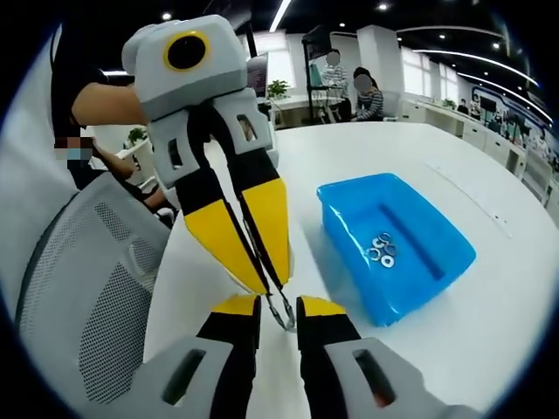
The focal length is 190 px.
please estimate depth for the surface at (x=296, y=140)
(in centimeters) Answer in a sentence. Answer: The distance between the lens and the surface at (x=296, y=140) is 54.4 cm.
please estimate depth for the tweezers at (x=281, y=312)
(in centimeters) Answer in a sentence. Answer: The distance between the lens and the tweezers at (x=281, y=312) is 15.5 cm.
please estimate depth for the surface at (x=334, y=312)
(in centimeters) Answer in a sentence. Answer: The distance between the lens and the surface at (x=334, y=312) is 8.1 cm.
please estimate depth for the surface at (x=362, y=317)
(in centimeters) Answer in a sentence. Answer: The distance between the lens and the surface at (x=362, y=317) is 13.7 cm.
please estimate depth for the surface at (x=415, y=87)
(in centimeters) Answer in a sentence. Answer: The distance between the lens and the surface at (x=415, y=87) is 312.2 cm.
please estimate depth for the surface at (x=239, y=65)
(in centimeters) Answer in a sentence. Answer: The distance between the lens and the surface at (x=239, y=65) is 9.1 cm.
